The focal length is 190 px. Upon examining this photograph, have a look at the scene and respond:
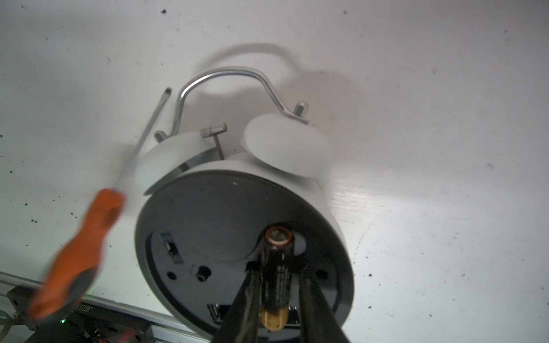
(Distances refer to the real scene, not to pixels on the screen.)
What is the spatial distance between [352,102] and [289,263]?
3.53 inches

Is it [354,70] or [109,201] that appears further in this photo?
[109,201]

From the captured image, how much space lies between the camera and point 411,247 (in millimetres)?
138

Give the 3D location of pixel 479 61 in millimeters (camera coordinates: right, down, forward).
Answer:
(103, -51, 97)

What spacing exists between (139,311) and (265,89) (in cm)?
27.4

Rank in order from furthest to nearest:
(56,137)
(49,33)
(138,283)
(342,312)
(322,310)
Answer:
(138,283) → (56,137) → (49,33) → (342,312) → (322,310)

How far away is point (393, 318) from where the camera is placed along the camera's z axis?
164mm

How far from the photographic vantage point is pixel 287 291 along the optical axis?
0.087 m

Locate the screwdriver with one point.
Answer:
(73, 259)

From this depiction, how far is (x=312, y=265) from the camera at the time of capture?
9.1cm

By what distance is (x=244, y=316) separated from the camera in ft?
0.215

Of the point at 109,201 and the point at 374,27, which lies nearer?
the point at 374,27

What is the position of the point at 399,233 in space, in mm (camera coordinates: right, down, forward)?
(87, 42, 136)

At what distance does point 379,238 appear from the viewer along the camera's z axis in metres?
0.140

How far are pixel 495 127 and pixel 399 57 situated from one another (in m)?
0.065

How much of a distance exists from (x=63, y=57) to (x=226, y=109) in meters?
0.121

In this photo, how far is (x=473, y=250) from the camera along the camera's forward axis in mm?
131

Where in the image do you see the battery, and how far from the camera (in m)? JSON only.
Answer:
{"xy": [276, 267], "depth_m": 0.081}

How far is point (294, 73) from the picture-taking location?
0.369ft
